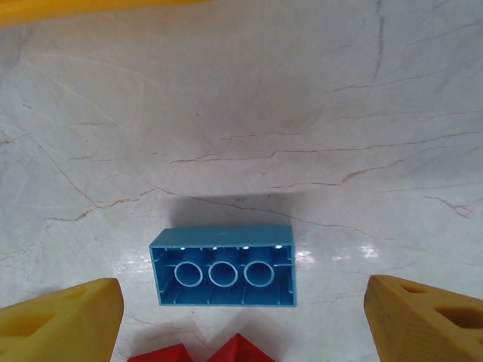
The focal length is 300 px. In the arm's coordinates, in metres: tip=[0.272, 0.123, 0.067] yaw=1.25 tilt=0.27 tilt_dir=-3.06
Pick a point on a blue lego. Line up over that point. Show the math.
Blue lego: pixel (212, 265)
Where the gripper would land: (251, 244)
Error right in the image ≈ -0.017 m
Error up in the image ≈ -0.010 m
Image right, in the arm's axes = (cos(yaw), sin(yaw)) = (cos(1.25), sin(1.25)) = (0.315, 0.949)
Image up, in the arm's axes = (-sin(yaw), cos(yaw)) = (-0.949, 0.315)
Move = error right · image right + error up · image up = -0.017 · (0.315, 0.949) + (-0.010) · (-0.949, 0.315) = (0.004, -0.019) m
Target = tip + move = (0.272, 0.123) + (0.004, -0.019) = (0.276, 0.104) m
Length of the move = √(0.004² + (-0.019)²) = 0.019 m
Lined up already (within 0.02 m)? 0.019 < 0.02, so yes
